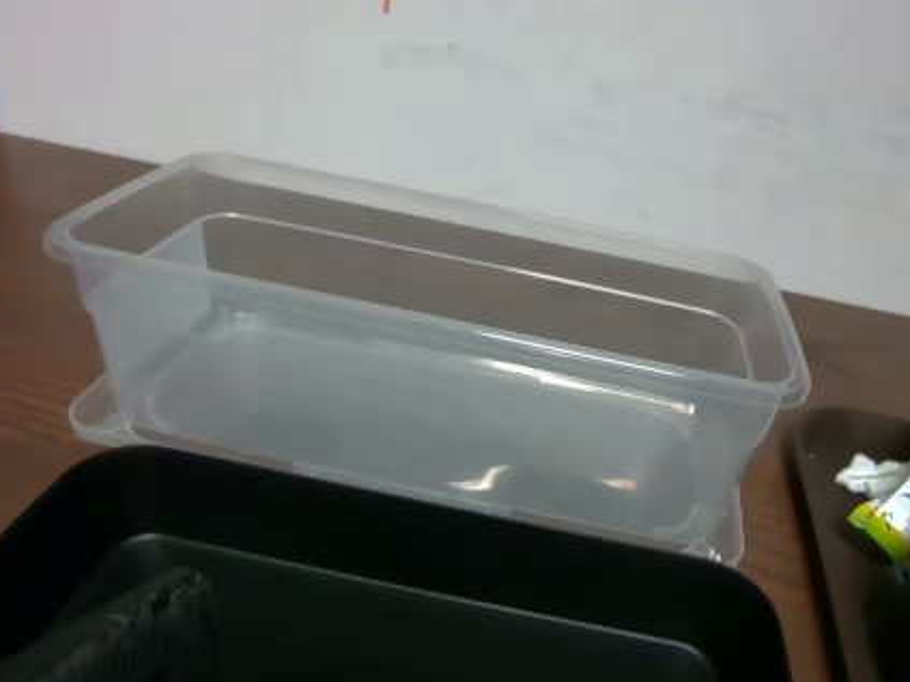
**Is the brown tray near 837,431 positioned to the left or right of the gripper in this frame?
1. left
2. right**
2

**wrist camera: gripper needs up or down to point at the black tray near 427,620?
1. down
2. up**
1

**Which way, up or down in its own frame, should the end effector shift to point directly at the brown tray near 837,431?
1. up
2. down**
2

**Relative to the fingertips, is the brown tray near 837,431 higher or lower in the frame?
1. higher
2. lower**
1

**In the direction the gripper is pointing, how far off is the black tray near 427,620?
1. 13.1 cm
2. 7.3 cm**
1

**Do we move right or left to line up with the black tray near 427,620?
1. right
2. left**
2

